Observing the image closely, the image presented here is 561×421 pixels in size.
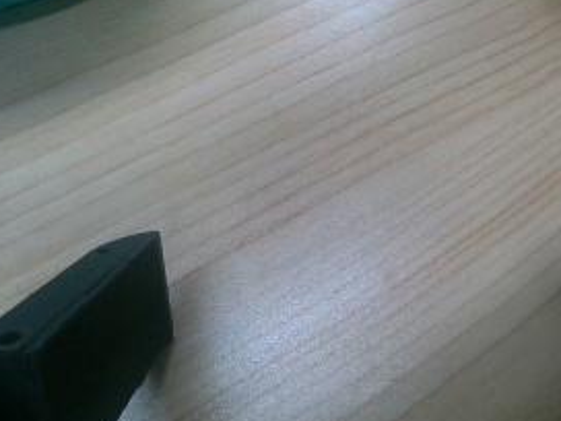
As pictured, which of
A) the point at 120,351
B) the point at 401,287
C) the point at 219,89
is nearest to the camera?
the point at 120,351

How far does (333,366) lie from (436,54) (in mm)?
94

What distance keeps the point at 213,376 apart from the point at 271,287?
0.072 feet

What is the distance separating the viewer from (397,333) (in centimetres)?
9.4

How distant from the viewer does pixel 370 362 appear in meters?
0.091

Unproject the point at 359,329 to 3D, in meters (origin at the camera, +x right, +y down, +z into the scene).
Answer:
(0.017, 0.026, 0.095)

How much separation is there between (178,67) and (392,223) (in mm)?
77

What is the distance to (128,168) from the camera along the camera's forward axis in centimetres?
11.9

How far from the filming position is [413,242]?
10.2 centimetres

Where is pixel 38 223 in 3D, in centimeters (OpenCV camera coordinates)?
(-5.7, 0.3, 11.5)

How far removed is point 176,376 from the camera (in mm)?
95

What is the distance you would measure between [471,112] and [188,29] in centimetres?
8.8

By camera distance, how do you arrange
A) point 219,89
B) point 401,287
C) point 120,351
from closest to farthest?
1. point 120,351
2. point 401,287
3. point 219,89

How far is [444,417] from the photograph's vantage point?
85mm

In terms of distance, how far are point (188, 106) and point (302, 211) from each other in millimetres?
45

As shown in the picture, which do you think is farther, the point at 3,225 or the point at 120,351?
the point at 3,225

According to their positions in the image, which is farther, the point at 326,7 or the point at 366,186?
the point at 326,7

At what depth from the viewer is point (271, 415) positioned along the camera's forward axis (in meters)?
0.089

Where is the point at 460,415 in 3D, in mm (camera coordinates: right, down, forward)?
(36, 41, 85)

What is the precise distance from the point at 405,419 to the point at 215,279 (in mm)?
50

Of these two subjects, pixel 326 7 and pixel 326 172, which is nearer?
pixel 326 172

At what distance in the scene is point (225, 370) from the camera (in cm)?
9.4

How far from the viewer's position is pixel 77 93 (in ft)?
0.436
